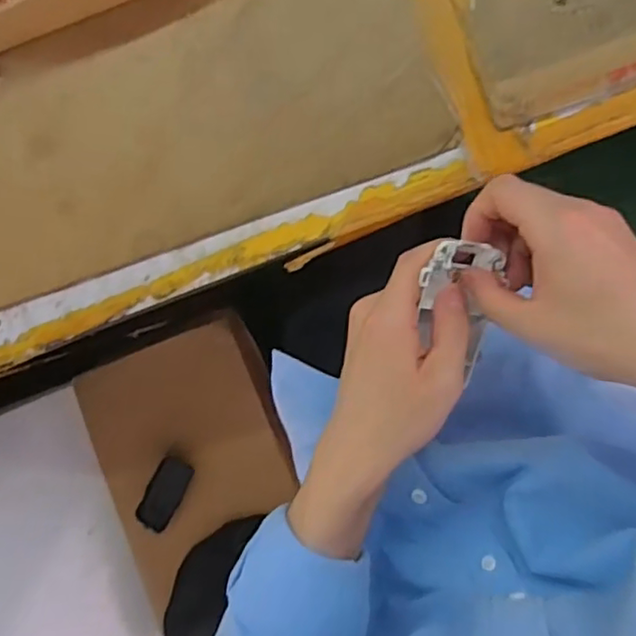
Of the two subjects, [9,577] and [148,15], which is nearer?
[148,15]

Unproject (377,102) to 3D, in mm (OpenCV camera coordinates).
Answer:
(42, -156, 420)

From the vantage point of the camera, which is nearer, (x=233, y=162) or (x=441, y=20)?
(x=441, y=20)

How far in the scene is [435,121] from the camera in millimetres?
416

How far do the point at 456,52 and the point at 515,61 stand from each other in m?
0.039

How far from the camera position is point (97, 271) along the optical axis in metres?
0.488

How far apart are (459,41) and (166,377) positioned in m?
0.673

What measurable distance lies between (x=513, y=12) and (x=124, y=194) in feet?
1.026

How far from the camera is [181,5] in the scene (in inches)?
17.13

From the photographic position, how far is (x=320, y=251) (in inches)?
17.68

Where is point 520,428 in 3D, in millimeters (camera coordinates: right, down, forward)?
(153, 80, 487)

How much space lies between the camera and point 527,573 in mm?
435

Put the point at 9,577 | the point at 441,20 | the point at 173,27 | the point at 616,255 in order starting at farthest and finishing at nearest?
the point at 9,577 > the point at 173,27 > the point at 441,20 > the point at 616,255

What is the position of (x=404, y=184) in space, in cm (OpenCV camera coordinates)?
(6.1, -9.9, 43.2)

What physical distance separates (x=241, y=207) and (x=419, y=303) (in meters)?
0.170

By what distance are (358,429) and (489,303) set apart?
0.102m

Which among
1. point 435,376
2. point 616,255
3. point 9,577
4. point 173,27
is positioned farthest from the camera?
point 9,577

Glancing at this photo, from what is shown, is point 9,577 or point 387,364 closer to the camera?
point 387,364

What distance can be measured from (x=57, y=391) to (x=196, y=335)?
0.219 m

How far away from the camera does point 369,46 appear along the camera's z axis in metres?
0.413

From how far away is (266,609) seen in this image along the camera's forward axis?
396mm

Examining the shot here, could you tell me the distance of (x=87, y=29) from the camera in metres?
0.452

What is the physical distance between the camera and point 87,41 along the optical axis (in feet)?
1.493
